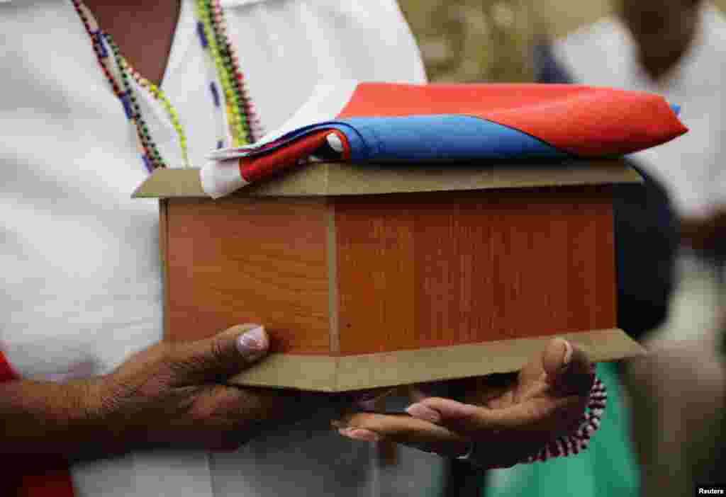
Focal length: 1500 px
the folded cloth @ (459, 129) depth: 78.3 cm.
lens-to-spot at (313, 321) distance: 78.3 cm.
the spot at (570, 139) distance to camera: 81.4 cm.
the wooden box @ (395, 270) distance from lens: 79.1 cm.
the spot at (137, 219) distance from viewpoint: 85.9 cm.
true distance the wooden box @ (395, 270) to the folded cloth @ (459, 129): 8.0 cm.
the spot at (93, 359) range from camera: 84.7 cm.
